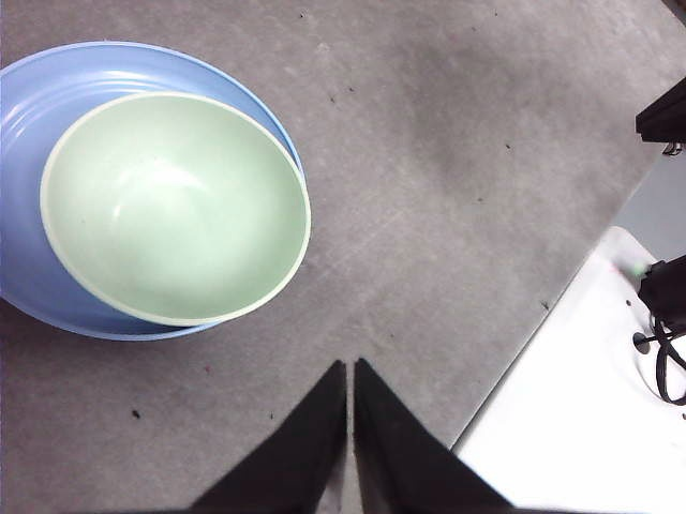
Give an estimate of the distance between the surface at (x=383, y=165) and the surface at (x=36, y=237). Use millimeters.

246 mm

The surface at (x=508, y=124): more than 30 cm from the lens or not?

yes

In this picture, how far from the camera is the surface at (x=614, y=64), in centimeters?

61.5 cm

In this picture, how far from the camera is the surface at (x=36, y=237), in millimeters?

257 mm

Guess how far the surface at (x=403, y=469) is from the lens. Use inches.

2.9 in

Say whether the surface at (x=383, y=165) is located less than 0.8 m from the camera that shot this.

yes

